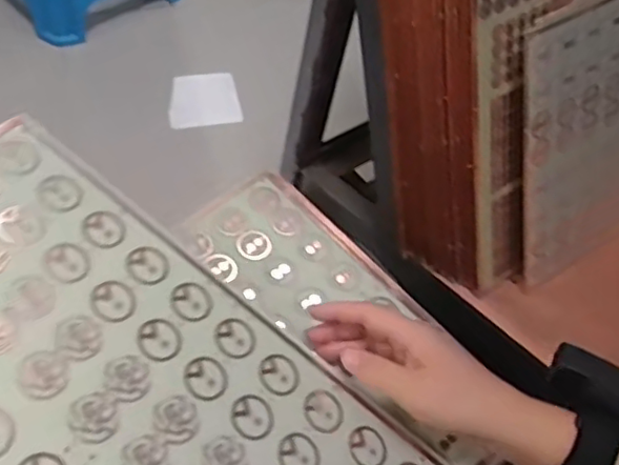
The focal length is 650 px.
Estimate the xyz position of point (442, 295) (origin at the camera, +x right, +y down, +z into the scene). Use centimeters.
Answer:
(15.9, 7.5, 80.4)

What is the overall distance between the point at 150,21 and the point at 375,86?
991 millimetres

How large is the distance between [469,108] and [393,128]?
10.1 centimetres

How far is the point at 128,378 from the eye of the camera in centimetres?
39.7

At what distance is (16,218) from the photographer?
410 mm

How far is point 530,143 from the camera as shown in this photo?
0.697 m

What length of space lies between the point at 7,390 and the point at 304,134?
24.76 inches

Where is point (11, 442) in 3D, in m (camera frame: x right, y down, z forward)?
(-0.163, 0.114, 0.346)

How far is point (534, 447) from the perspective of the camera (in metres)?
0.421

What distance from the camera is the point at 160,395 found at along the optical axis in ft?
1.316

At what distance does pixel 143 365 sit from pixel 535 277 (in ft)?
1.771

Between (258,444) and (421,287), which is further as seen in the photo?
(421,287)

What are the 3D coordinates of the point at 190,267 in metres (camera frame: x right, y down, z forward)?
(-0.085, 0.025, 0.458)

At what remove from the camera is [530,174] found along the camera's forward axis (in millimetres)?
727

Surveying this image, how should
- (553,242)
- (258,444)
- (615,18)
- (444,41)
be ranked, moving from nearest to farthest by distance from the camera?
(258,444)
(444,41)
(615,18)
(553,242)

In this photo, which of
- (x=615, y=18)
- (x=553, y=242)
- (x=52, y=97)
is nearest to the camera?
(x=615, y=18)

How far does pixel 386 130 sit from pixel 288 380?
0.377 metres

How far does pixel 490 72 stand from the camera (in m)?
0.656

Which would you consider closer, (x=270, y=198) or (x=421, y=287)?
(x=270, y=198)

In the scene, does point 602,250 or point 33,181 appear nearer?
point 33,181

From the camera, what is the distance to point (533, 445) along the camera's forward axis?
1.378 ft

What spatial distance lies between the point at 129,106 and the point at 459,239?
3.714 ft

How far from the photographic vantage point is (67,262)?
16.34 inches
